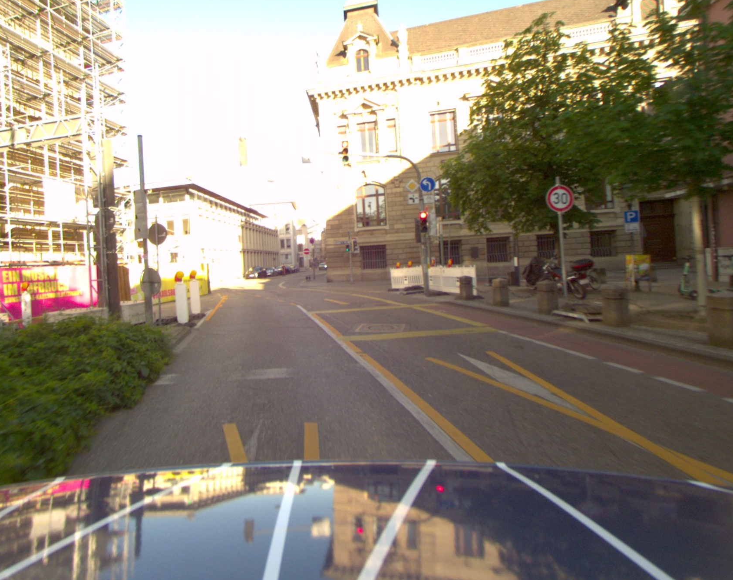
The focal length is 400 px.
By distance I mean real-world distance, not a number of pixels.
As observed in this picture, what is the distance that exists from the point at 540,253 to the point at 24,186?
31733 millimetres

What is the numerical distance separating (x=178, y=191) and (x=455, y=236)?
31.9 meters

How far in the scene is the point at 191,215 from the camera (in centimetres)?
3978

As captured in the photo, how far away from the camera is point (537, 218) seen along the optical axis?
48.2ft

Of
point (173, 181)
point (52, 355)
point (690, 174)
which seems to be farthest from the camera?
point (173, 181)

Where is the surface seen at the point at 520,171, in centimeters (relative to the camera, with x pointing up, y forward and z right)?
(400, 1415, 502)

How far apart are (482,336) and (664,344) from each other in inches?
111

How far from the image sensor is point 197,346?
8007 mm

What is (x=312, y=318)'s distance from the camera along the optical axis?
1180 centimetres

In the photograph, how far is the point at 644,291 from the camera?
1717 centimetres

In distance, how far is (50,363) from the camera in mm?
3867

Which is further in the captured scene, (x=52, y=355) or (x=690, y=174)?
(x=690, y=174)

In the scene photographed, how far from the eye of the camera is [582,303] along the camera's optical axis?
12870 mm

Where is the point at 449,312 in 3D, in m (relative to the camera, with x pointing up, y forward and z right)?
(-0.65, 12.64, 2.35)

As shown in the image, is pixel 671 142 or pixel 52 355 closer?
pixel 52 355

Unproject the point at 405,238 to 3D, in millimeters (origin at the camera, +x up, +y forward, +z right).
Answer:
(3846, 30282, 2667)

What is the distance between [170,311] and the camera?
48.9 feet

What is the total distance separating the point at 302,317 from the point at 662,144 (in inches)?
355

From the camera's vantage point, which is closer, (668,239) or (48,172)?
(48,172)

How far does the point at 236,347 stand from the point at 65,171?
1991 centimetres

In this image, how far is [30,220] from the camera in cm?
1468

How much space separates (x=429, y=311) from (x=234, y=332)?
6036 mm

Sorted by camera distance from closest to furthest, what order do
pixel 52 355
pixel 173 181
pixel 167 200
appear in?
1. pixel 52 355
2. pixel 173 181
3. pixel 167 200
